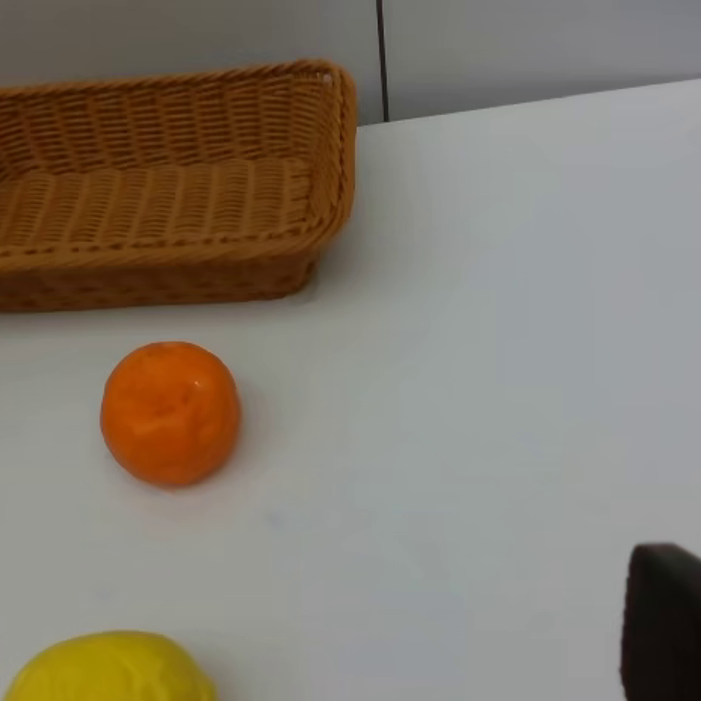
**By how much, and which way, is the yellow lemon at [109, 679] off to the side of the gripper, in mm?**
59 mm to the left or so.

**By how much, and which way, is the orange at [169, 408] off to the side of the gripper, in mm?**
44 mm to the left or so.

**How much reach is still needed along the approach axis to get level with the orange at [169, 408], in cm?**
30.5 cm along the approach axis.

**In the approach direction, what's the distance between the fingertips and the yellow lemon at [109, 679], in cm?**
Roughly 17.6 cm ahead of the tips.

